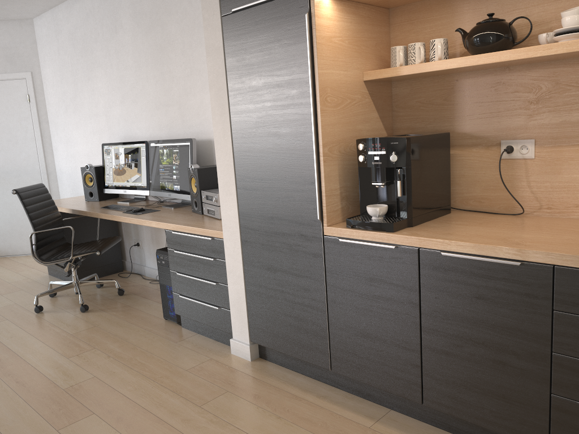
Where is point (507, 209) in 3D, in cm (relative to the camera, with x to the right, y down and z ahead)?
(101, -4, 233)

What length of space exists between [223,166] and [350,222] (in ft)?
2.90

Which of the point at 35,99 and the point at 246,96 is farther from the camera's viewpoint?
the point at 35,99

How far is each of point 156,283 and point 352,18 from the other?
10.1 feet

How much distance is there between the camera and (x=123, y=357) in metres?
3.07

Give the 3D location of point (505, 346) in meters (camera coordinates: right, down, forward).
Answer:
(0.79, 0.47, 1.83)

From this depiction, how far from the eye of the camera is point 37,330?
3.61 metres

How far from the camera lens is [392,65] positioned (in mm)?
2411

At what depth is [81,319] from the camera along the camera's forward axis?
377 centimetres

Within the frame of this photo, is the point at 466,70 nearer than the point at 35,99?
Yes

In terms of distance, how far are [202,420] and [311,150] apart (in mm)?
1359

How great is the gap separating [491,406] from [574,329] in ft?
1.53

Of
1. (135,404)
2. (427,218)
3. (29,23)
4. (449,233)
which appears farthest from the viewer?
(29,23)

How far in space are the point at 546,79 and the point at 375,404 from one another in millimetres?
1636

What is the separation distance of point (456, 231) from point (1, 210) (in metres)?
5.69

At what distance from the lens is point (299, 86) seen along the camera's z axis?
2296 mm

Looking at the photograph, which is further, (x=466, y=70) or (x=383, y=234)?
(x=466, y=70)

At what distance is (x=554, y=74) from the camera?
209 centimetres

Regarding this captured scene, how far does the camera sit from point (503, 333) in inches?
72.0

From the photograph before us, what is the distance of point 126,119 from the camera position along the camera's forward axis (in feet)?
15.0

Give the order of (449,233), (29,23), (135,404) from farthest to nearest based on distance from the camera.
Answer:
(29,23) > (135,404) > (449,233)

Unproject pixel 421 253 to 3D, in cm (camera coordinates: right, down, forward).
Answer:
(53, 15, 201)

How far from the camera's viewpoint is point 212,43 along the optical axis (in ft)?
8.72
